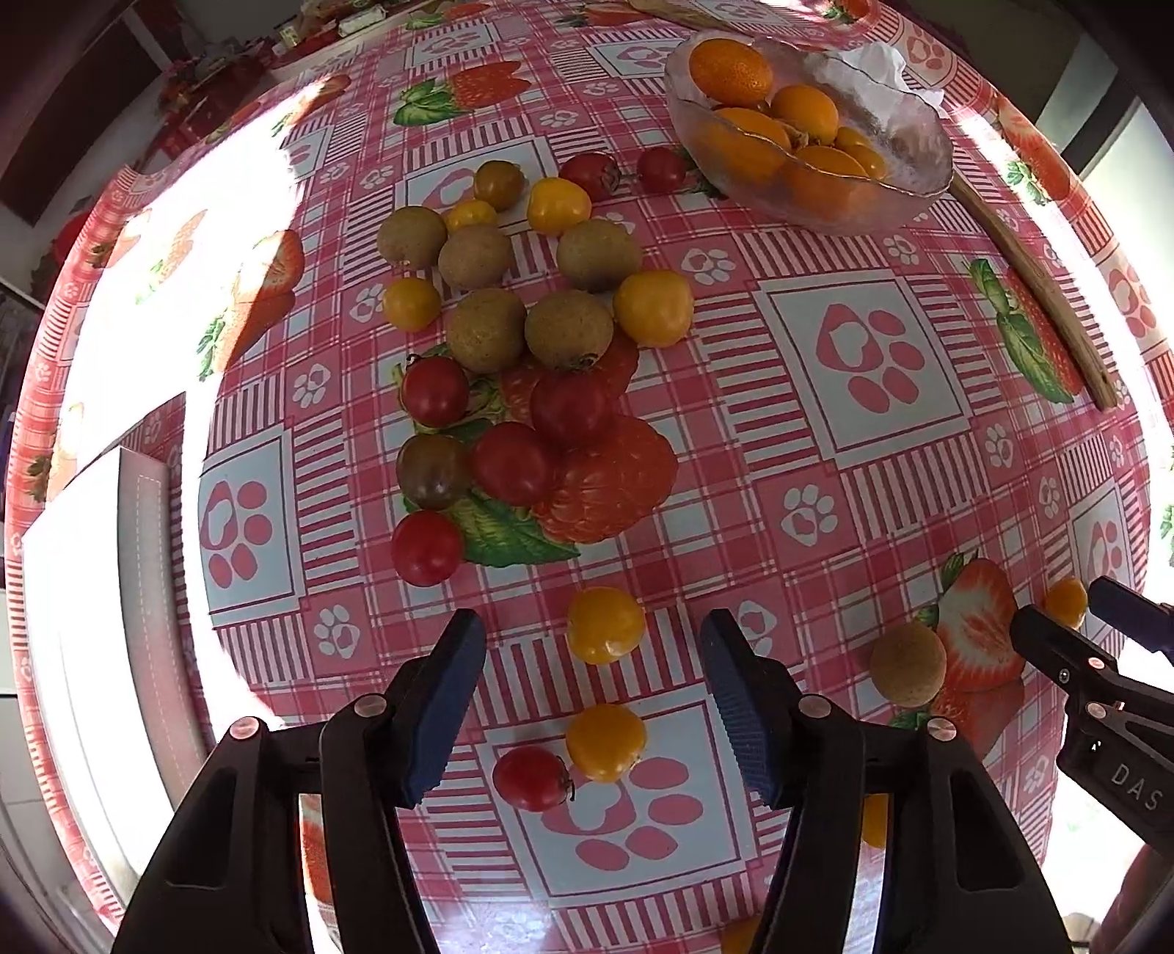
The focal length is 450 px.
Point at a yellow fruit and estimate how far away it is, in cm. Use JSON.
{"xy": [607, 624], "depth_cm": 11.0}
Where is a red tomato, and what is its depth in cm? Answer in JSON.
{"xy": [531, 778], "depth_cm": 10.4}
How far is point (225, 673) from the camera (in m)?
0.129
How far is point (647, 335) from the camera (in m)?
0.127
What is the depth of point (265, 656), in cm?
12.9
